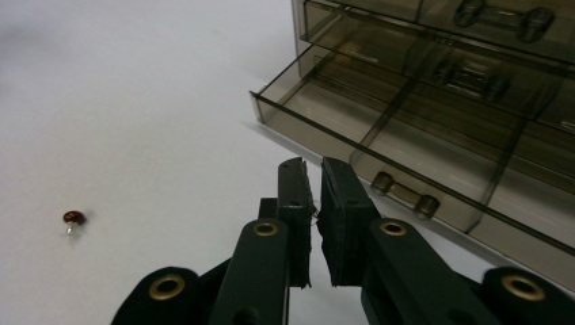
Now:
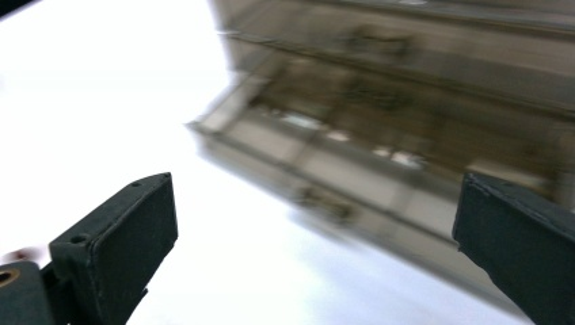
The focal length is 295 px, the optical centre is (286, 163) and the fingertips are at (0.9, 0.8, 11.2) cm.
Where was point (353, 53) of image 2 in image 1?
[458, 26]
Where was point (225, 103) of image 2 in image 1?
[283, 75]
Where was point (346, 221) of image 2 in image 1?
[427, 211]
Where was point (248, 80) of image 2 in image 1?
[307, 52]
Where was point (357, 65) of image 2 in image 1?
[460, 40]
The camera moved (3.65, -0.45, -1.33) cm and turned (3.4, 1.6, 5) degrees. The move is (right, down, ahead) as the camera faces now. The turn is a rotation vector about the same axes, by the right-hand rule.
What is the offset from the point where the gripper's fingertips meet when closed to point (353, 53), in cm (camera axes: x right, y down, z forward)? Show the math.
In image 1: (458, 26)
Lens distortion: small
Without the rotation = (458, 26) rotated by (-3.4, -1.6, -5) degrees = (432, 35)
Shift in x = 432 − 353 = 79 px
Pixels from centre = 432 − 286 = 146 px
Depth = (focal length × move right − pixels from centre × move ahead) ÷ shift = (295 × 3.65 − 146 × (-1.33)) ÷ 79 = (1076.75 − (-194.18)) ÷ 79 = 1270.93 ÷ 79 = 16.1 cm
Right of the camera = (x − centre x) × depth ÷ focal length = (353 − 286) × 16.1 ÷ 295 = 3.7 cm
Down from the camera = (y − centre y) × depth ÷ focal length = (53 − 163) × 16.1 ÷ 295 = -6.0 cm
Offset = (right, down, depth) − fingertips = (3.7, -6.0, 16.1) − (0.9, 0.8, 11.2) = (2.8, -6.8, 4.9) cm
Between the fingers? no
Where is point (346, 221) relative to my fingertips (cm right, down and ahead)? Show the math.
In image 1: (427, 211)
Lens distortion: small
Without the rotation = (427, 211) rotated by (-3.4, -1.6, -5) degrees = (423, 216)
Shift in x = 423 − 346 = 77 px
Pixels from centre = 423 − 286 = 137 px
Depth = (focal length × move right − pixels from centre × move ahead) ÷ shift = (295 × 3.65 − 137 × (-1.33)) ÷ 77 = (1076.75 − (-182.21)) ÷ 77 = 1258.96 ÷ 77 = 16.4 cm
Right of the camera = (x − centre x) × depth ÷ focal length = (346 − 286) × 16.4 ÷ 295 = 3.3 cm
Down from the camera = (y − centre y) × depth ÷ focal length = (221 − 163) × 16.4 ÷ 295 = 3.2 cm
Offset = (right, down, depth) − fingertips = (3.3, 3.2, 16.4) − (0.9, 0.8, 11.2) = (2.4, 2.4, 5.2) cm
Between the fingers? no
